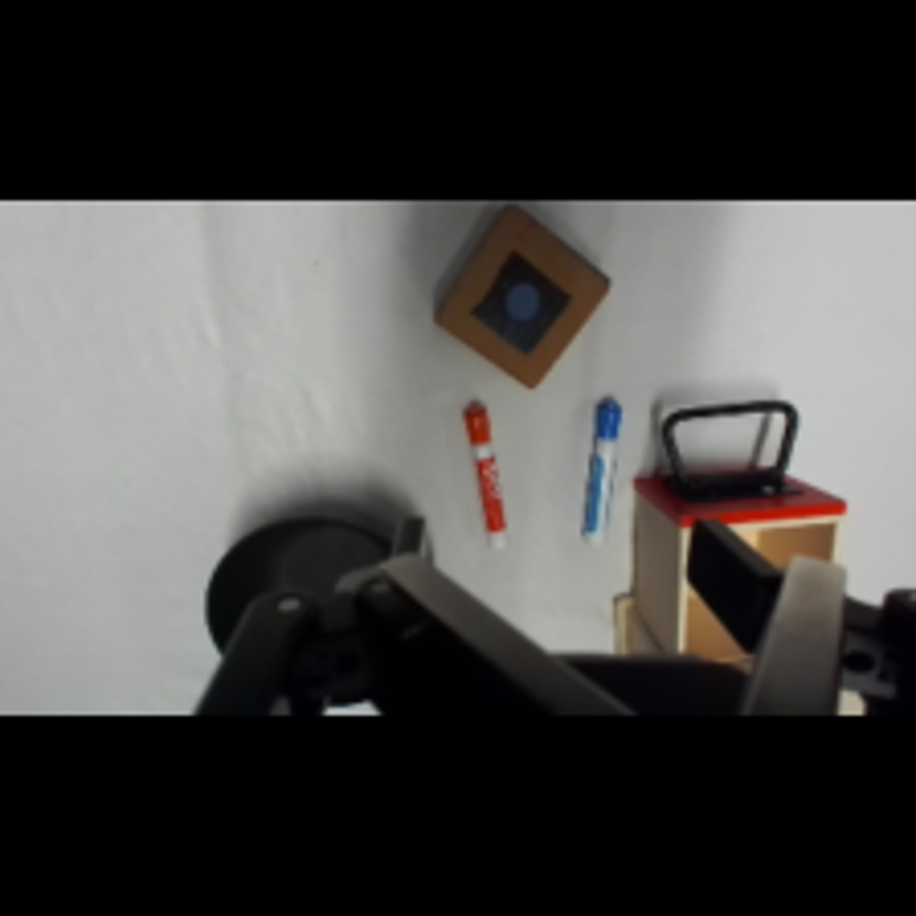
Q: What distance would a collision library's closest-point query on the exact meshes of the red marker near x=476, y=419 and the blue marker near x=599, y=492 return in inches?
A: 2.7 inches
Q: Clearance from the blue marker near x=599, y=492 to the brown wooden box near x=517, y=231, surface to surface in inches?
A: 2.5 inches
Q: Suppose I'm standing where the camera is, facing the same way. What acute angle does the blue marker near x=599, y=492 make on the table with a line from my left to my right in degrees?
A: 89 degrees
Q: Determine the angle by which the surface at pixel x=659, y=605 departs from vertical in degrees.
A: 1 degree
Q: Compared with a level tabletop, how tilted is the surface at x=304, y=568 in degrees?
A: 1 degree
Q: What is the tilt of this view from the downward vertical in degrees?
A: 20 degrees
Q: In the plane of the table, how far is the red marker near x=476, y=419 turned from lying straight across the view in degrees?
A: 79 degrees
